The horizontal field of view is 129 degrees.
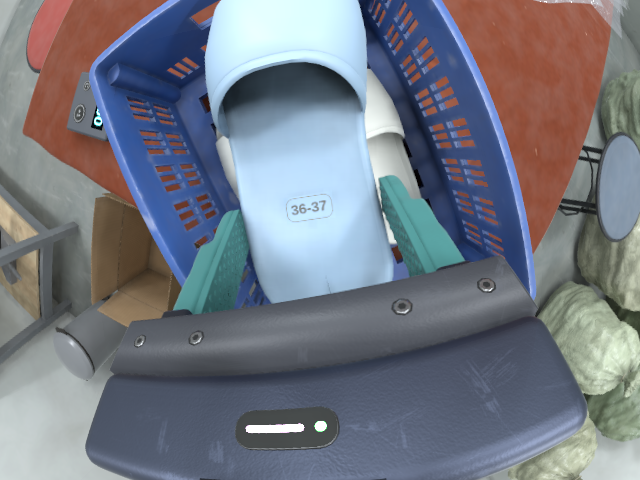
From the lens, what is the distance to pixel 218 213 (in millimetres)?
338

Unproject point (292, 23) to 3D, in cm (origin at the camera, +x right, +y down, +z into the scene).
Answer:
(-1.2, -9.8, 10.3)

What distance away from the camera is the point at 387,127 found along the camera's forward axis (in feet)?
0.93

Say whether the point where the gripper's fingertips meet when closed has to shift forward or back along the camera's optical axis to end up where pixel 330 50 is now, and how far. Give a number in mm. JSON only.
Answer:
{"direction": "back", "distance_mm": 47}

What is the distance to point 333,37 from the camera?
10.5cm

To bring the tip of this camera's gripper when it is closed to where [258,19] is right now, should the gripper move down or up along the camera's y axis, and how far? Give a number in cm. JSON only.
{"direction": "up", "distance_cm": 8.8}

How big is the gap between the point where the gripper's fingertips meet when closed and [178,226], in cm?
15.4

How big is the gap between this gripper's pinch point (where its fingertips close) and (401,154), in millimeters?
226

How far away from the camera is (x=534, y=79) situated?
311 mm

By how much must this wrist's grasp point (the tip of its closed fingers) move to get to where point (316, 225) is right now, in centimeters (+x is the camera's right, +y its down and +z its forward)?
(0.3, 0.9, -0.3)

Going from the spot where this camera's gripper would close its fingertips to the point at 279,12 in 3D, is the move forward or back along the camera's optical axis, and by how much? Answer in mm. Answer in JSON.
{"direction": "back", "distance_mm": 48}

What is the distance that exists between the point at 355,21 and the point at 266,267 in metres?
0.14

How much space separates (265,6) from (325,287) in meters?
0.15

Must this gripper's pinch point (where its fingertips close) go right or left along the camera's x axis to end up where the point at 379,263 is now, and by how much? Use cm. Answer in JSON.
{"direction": "right", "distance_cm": 3.6}

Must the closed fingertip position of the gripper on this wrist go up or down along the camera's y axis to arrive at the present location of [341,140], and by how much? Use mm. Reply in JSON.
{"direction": "up", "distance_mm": 36}

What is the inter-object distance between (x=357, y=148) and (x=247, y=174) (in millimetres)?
61

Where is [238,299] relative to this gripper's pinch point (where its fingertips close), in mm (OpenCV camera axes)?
(-84, 81, 142)

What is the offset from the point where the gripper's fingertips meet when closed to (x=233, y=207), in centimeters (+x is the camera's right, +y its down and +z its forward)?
(-11.0, -2.6, 21.1)

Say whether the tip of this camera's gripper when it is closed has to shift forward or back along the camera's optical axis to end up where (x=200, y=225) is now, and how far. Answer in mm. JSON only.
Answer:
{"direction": "forward", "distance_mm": 130}

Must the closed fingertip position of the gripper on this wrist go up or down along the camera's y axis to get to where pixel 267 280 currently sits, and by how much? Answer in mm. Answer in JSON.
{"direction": "down", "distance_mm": 39}
